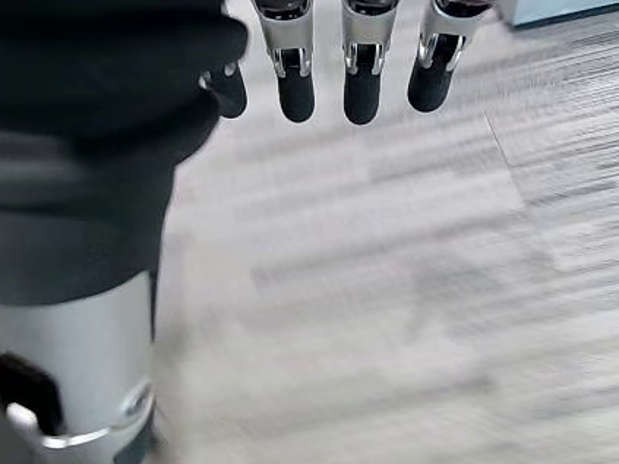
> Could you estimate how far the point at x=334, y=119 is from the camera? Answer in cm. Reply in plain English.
From where the picture was taken, the point at x=334, y=119 is about 86.3 cm away.
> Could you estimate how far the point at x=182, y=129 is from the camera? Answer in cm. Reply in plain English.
From where the picture was taken, the point at x=182, y=129 is about 6.4 cm away.
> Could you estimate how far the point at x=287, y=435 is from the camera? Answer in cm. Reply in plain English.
From where the picture was taken, the point at x=287, y=435 is about 64.3 cm away.
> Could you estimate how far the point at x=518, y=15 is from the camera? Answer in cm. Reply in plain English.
From where the picture was taken, the point at x=518, y=15 is about 80.8 cm away.
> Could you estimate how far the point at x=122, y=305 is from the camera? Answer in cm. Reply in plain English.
From where the picture was taken, the point at x=122, y=305 is about 8.1 cm away.
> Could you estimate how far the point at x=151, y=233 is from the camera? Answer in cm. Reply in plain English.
From where the picture was taken, the point at x=151, y=233 is about 7.3 cm away.
